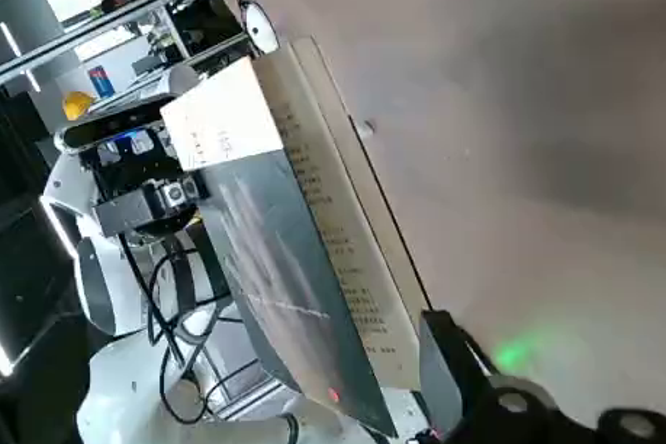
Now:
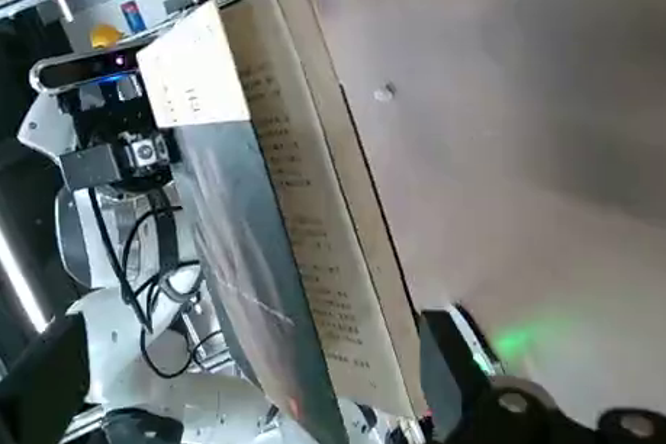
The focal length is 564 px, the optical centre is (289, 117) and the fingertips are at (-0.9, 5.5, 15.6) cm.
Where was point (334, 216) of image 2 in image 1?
[354, 225]
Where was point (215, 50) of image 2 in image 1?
[248, 95]
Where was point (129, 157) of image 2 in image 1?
[160, 199]
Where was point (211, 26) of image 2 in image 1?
[244, 76]
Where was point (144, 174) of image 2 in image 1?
[171, 215]
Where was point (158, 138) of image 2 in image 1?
[186, 180]
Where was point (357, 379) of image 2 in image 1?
[385, 363]
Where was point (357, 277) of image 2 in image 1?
[379, 273]
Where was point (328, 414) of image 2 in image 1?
[368, 391]
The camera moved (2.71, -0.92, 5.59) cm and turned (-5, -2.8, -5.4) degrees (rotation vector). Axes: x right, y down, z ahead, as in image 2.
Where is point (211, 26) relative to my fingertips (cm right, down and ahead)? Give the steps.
In image 1: (244, 76)
Lens distortion: small
With the camera's turn undone = (244, 76) rotated by (5, 2.8, 5.4) degrees = (278, 24)
Parallax in x = 278 - 211 = 67 px
Pixels from centre = 278 - 289 = -11 px
Depth = (focal length * move right - pixels from centre * move ahead) / parallax = (564 * 2.71 - (-11) * 5.59) / 67 = (1528.44 - (-61.49)) / 67 = 1589.93 / 67 = 23.7 cm
Right of the camera = (x - centre x) * depth / focal length = (211 - 289) * 23.7 / 564 = -3.3 cm
Down from the camera = (y - centre y) * depth / focal length = (26 - 117) * 23.7 / 564 = -3.8 cm
From the fingertips = (right, down, depth) - fingertips = (-3.3, -3.8, 23.7) - (-0.9, 5.5, 15.6) = (-2.4, -9.3, 8.1) cm
If I closed now, would that point be between the fingertips? no
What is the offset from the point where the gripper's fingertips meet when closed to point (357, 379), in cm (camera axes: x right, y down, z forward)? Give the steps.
In image 1: (385, 363)
Lens distortion: small
With the camera's turn undone = (385, 363) rotated by (5, 2.8, 5.4) degrees = (389, 317)
Parallax in y = 317 - 379 = -62 px
Pixels from centre = 317 - 117 = 200 px
Depth = (focal length * move down - pixels from centre * move ahead) / parallax = (564 * (-0.92) - 200 * 5.59) / (-62) = (-518.88 - 1118) / (-62) = -1636.88 / (-62) = 26.4 cm
Right of the camera = (x - centre x) * depth / focal length = (357 - 289) * 26.4 / 564 = 3.2 cm
Down from the camera = (y - centre y) * depth / focal length = (379 - 117) * 26.4 / 564 = 12.3 cm
From the fingertips = (right, down, depth) - fingertips = (3.2, 12.3, 26.4) - (-0.9, 5.5, 15.6) = (4.1, 6.8, 10.8) cm
If I closed now, would that point be between the fingertips? no
